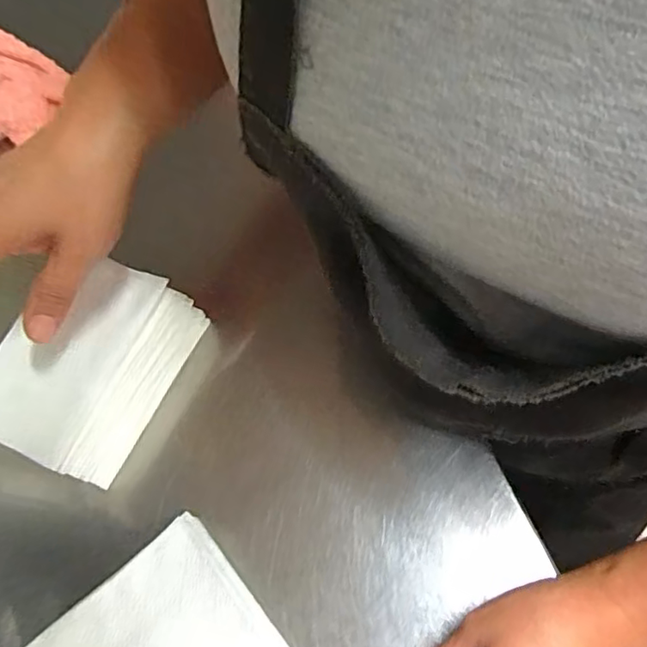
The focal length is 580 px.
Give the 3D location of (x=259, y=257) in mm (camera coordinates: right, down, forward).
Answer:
(-50, -52, 516)

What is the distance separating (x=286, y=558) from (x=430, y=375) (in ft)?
0.56

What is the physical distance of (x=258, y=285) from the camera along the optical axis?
516mm

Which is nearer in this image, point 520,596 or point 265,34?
point 265,34

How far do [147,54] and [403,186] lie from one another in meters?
0.21

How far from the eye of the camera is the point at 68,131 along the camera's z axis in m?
0.34

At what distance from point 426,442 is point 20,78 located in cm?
44.9

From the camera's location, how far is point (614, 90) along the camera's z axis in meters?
0.15

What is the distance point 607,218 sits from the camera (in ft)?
0.54

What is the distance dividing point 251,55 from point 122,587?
28.0cm

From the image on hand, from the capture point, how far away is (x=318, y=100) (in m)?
0.22

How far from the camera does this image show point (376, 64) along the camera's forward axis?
0.639 ft

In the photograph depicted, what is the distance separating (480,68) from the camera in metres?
0.17

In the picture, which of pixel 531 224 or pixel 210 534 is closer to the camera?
pixel 531 224

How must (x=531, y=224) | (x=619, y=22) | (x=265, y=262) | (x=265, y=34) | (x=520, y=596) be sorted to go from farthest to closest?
(x=265, y=262) → (x=520, y=596) → (x=265, y=34) → (x=531, y=224) → (x=619, y=22)

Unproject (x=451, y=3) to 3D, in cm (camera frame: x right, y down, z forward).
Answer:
(3.7, -8.7, 17.2)

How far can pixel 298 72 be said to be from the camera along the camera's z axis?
21.6 centimetres

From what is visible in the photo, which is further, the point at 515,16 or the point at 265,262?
the point at 265,262

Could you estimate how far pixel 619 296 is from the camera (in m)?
0.17

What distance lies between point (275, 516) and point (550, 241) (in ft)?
0.80

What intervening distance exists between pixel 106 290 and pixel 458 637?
293 mm

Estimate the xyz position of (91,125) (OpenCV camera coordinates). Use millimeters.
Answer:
(-120, -102, 344)

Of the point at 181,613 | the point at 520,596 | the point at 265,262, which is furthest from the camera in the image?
the point at 265,262
